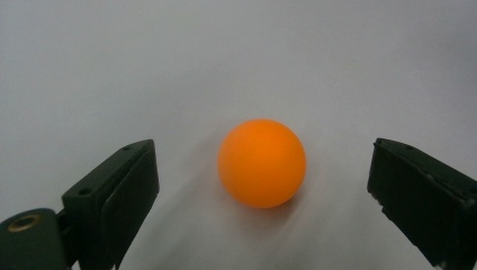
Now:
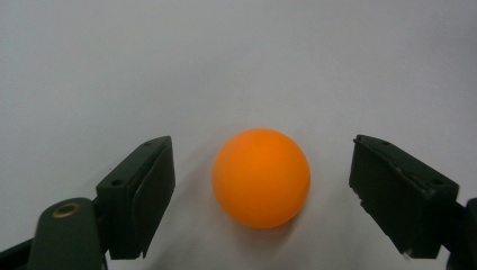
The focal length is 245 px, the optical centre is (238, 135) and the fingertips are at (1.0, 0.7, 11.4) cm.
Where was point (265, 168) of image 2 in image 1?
[266, 155]
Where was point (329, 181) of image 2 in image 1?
[327, 172]
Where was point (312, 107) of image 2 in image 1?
[311, 105]
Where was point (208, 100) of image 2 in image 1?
[210, 100]
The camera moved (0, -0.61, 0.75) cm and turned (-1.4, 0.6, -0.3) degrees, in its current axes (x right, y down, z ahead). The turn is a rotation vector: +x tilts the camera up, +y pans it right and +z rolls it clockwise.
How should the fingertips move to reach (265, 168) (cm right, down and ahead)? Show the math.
Match in image 1: (266, 155)
Lens distortion: small
Corrected for the turn = (266, 155) rotated by (1.4, -0.6, 0.3) degrees = (263, 149)
Parallax in y = 149 − 168 = -19 px
Pixels from centre = 149 − 135 = 14 px
Depth = (focal length × move down − pixels from centre × move ahead) / parallax = (245 × (-0.61) − 14 × 0.75) / (-19) = (-149.45 − 10.5) / (-19) = -159.95 / (-19) = 8.4 cm
Right of the camera = (x − centre x) × depth / focal length = (265 − 238) × 8.4 / 245 = 0.9 cm
Down from the camera = (y − centre y) × depth / focal length = (168 − 135) × 8.4 / 245 = 1.1 cm
From the fingertips = (right, down, depth) − fingertips = (0.9, 1.1, 8.4) − (1.0, 0.7, 11.4) = (-0.1, 0.4, -3.0) cm
Between the fingers? maybe
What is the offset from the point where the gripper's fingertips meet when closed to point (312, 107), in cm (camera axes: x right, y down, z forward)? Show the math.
Match in image 1: (311, 105)
Lens distortion: small
Corrected for the turn = (311, 105) rotated by (1.4, -0.6, 0.3) degrees = (309, 99)
Parallax in y = 99 − 107 = -8 px, too small to triangulate
Depth ≈ 15.0 cm
Right of the camera = (x − centre x) × depth / focal length = (312 − 238) × 15.0 / 245 = 4.5 cm
Down from the camera = (y − centre y) × depth / focal length = (107 − 135) × 15.0 / 245 = -1.7 cm
From the fingertips = (right, down, depth) − fingertips = (4.5, -1.7, 15.0) − (1.0, 0.7, 11.4) = (3.5, -2.4, 3.6) cm
Between the fingers? no
